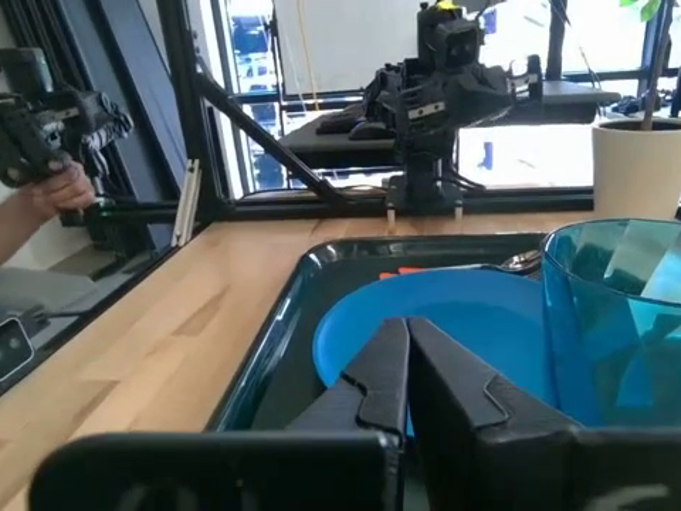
<question>Give the range difference of pixel column 278, row 97 relative to pixel column 663, row 393. Report lengths in centimetres. Just the number.</question>
<answer>317.0</answer>
<question>How far apart, point to point, are pixel column 71, row 312 and pixel column 248, row 40, in centimetres? Just the number.</question>
<answer>322.1</answer>
<question>At what distance from the camera does pixel column 71, row 312 appear, in centimetres? Just the number.</question>
<answer>50.8</answer>
<question>Which is the closer of the two, pixel column 668, row 359 or pixel column 254, row 47?</question>
<answer>pixel column 668, row 359</answer>
<question>When you look at this picture and think about how far things are from the camera, which would you say is nearer, pixel column 248, row 40 or pixel column 641, row 278?</question>
<answer>pixel column 641, row 278</answer>
